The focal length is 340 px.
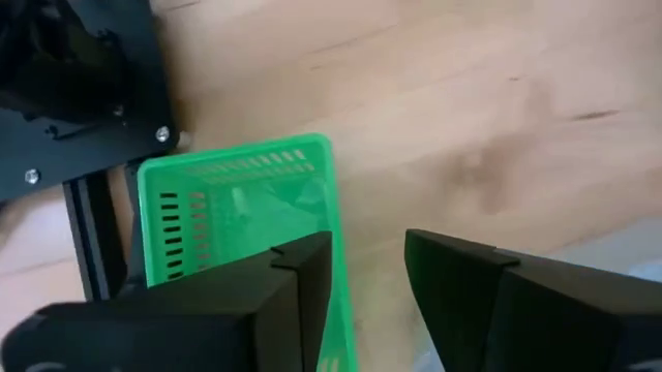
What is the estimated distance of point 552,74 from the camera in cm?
21.7

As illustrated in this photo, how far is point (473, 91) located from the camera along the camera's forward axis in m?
0.219

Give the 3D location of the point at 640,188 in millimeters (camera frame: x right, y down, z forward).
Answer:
(194, -1, 209)

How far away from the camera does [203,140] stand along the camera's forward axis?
0.758 feet

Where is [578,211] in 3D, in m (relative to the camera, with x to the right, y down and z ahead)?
(0.156, 0.014, 0.211)

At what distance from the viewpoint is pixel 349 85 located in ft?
0.742

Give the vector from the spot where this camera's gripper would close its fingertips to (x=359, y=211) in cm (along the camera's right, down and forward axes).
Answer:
(0.7, -0.5, 11.2)

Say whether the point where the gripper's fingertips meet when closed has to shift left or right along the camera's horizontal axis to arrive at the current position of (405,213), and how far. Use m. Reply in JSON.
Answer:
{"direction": "right", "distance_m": 0.037}

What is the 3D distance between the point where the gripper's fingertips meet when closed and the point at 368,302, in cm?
12.2

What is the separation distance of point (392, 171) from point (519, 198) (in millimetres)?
84

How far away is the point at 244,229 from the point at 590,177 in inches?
8.83

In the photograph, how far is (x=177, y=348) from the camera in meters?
0.036

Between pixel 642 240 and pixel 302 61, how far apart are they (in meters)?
0.247

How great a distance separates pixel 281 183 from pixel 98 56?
137mm

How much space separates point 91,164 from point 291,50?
0.496ft

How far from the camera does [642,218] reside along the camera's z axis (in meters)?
0.208

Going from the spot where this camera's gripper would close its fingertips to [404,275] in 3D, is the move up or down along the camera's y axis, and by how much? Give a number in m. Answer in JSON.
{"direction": "down", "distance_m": 0.037}

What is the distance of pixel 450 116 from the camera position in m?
0.219

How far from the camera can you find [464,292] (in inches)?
2.58

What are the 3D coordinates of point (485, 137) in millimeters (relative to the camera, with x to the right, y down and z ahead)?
(98, -33, 217)

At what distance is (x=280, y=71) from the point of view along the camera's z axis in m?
0.230

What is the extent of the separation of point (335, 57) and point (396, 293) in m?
0.163
